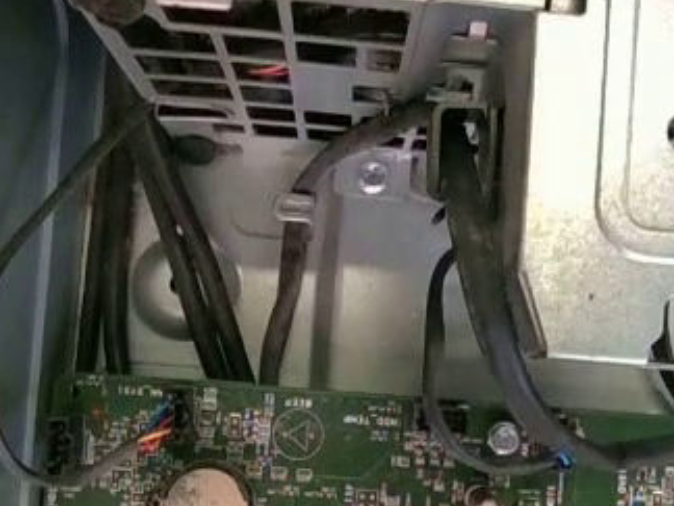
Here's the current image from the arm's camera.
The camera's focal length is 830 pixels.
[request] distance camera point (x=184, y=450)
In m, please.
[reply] Point (x=184, y=450) sits about 0.198 metres away.
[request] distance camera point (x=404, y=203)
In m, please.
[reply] Point (x=404, y=203) sits about 0.221 metres away.
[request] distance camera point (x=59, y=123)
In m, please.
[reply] Point (x=59, y=123) sits about 0.201 metres away.
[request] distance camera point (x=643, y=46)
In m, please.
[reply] Point (x=643, y=46) sits about 0.127 metres away.
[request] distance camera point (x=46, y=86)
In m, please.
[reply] Point (x=46, y=86) sits about 0.196 metres away.
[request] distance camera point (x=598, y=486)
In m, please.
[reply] Point (x=598, y=486) sits about 0.197 metres away.
